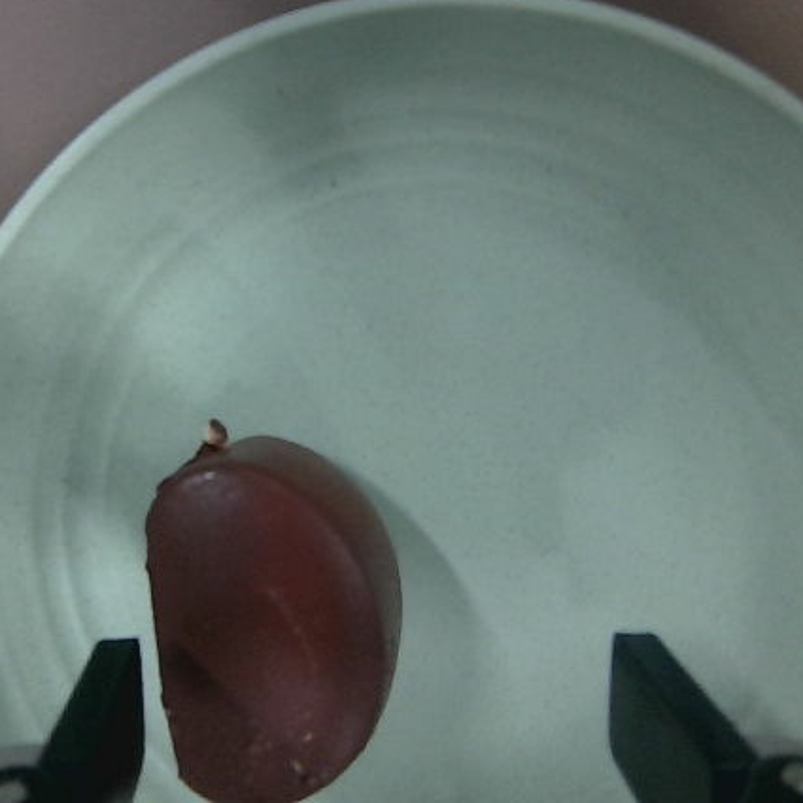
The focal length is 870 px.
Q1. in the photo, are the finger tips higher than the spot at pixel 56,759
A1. yes

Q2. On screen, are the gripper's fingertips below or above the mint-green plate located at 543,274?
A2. below

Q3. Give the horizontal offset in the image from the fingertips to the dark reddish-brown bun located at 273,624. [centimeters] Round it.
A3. left by 2

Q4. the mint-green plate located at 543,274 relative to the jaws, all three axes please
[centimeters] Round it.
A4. right by 4, up by 7, forward by 2

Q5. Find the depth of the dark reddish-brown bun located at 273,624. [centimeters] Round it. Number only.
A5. 14

